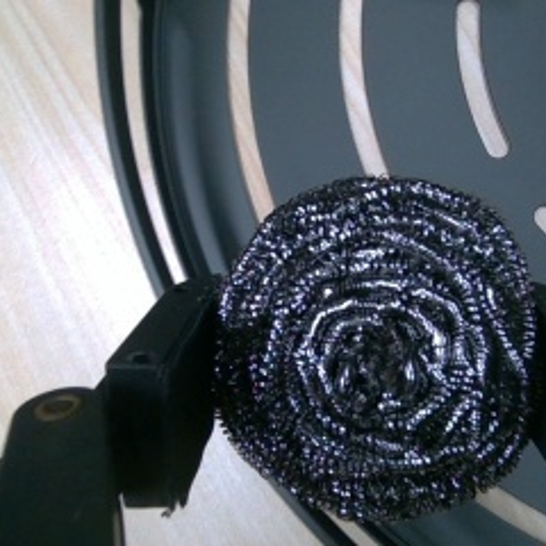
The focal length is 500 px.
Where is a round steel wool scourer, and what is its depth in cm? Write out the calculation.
Pixel: (376, 387)
Edge pixels: (219, 349), (533, 349)
Apparent size = 533 - 219 = 314 px
True size ≈ 4.5 cm
Depth = focal length · true size / apparent size = 500 · 4.5 / 314 = 7.2 cm
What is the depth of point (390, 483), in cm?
6.8
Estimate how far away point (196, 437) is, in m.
0.074
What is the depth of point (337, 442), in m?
0.067
